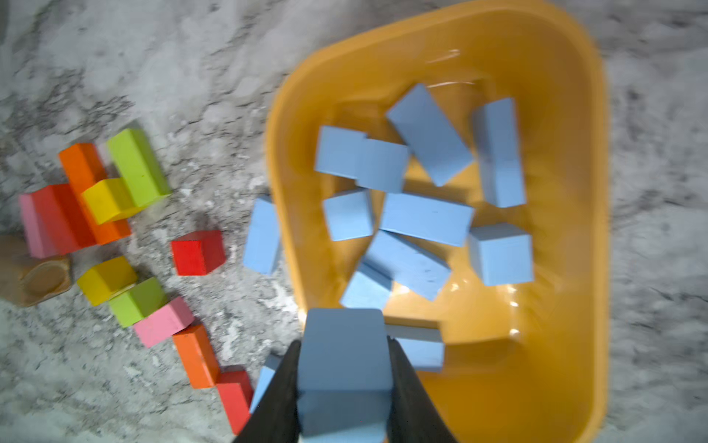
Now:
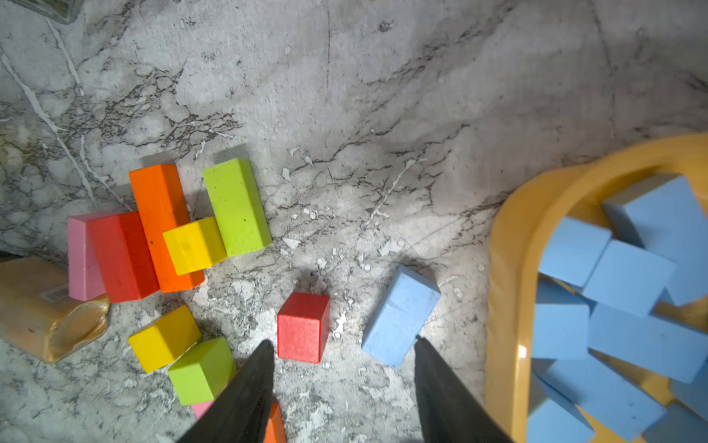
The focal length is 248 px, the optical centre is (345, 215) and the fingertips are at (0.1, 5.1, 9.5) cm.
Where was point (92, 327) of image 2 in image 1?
[58, 283]
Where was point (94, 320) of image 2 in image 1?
[59, 277]
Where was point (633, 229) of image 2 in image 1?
[397, 131]
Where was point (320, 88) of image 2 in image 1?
[180, 64]
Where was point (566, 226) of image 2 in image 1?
[330, 133]
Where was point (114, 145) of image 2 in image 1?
[49, 136]
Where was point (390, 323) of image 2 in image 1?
[256, 239]
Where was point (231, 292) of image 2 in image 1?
[153, 240]
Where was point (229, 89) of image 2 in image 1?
[119, 77]
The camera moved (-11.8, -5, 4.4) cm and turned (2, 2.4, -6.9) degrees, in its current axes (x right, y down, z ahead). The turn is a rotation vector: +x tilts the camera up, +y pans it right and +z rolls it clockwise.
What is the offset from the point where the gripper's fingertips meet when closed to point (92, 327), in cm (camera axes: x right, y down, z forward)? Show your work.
Match in image 1: (58, 283)
Lens distortion: small
Without the rotation = (58, 283) rotated by (-2, -2.4, 6.9) degrees = (23, 258)
Disparity in x = 23 - 92 = -69 px
Pixels from centre = 23 - 345 = -322 px
Depth = (focal length × move right - pixels from centre × move ahead) / disparity = (248 × (-11.8) - (-322) × 4.4) / (-69) = (-2926.4 - (-1416.8)) / (-69) = -1509.6 / (-69) = 21.9 cm
Right of the camera ≈ -22.4 cm
Down from the camera ≈ 9.3 cm
Offset = (right, down, depth) - fingertips = (-22.4, 9.3, 21.9) - (0.1, 5.1, 9.5) = (-22.5, 4.2, 12.4) cm
Would the fingertips close on that exact spot? no
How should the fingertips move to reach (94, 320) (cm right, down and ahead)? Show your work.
Match in image 1: (59, 277)
Lens distortion: small
Without the rotation = (59, 277) rotated by (-2, -2.4, 6.9) degrees = (25, 252)
Disparity in x = 25 - 94 = -69 px
Pixels from centre = 25 - 345 = -320 px
Depth = (focal length × move right - pixels from centre × move ahead) / disparity = (248 × (-11.8) - (-320) × 4.4) / (-69) = (-2926.4 - (-1408)) / (-69) = -1518.4 / (-69) = 22.0 cm
Right of the camera ≈ -22.3 cm
Down from the camera ≈ 8.8 cm
Offset = (right, down, depth) - fingertips = (-22.3, 8.8, 22.0) - (0.1, 5.1, 9.5) = (-22.4, 3.7, 12.5) cm
Would the fingertips close on that exact spot? no
